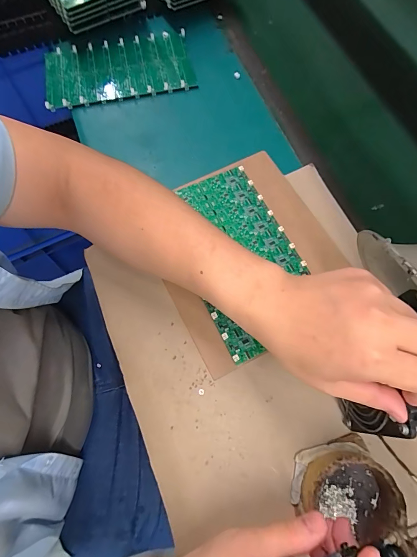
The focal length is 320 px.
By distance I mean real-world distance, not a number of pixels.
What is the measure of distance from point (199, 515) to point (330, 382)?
204 millimetres

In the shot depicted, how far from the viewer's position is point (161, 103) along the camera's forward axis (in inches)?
21.46

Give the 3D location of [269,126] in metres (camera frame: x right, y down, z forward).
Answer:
(0.095, -0.236, 0.509)

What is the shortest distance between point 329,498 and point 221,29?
0.743m

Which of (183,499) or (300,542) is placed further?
(183,499)

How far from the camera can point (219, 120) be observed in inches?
20.52

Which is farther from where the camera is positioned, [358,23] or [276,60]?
[358,23]

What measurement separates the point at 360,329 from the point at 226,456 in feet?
0.709

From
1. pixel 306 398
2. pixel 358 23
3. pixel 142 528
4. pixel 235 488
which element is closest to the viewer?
pixel 235 488

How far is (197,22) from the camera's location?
60.3 centimetres

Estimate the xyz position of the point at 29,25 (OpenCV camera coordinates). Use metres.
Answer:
(-0.325, -0.458, 0.588)

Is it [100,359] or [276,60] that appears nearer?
[100,359]

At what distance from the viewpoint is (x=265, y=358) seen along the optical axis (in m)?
0.371

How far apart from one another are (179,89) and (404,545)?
24.89 inches

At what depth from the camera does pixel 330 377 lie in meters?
0.232

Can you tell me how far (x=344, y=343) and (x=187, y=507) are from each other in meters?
0.248

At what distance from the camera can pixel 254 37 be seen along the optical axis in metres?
0.621

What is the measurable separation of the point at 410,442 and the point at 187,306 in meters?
0.281

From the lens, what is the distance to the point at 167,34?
0.589 metres

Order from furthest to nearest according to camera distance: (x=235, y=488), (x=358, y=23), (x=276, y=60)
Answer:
(x=358, y=23)
(x=276, y=60)
(x=235, y=488)

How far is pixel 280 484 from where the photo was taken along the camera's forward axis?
0.326 meters

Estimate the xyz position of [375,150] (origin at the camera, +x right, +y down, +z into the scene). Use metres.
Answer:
(0.254, -0.194, 0.500)

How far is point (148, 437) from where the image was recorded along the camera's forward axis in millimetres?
350
